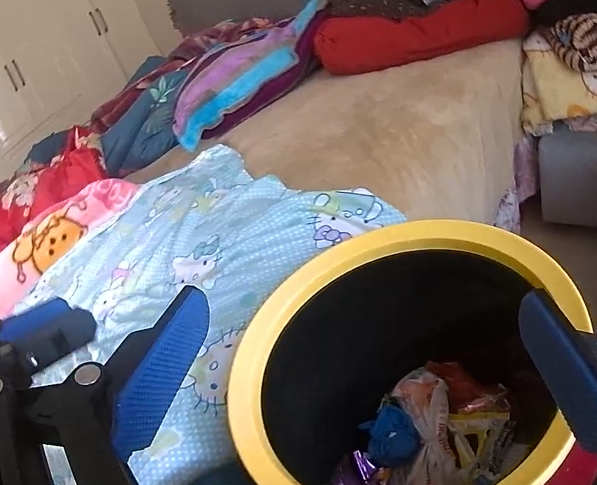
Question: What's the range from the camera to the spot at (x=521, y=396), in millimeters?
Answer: 349mm

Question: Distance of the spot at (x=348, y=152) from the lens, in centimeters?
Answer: 57cm

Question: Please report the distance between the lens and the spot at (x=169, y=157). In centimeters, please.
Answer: 101cm

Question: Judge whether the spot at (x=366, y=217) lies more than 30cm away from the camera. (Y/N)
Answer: Y

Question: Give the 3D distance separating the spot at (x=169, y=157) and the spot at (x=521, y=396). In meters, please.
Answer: 0.97m

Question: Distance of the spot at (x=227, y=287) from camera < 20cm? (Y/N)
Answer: N

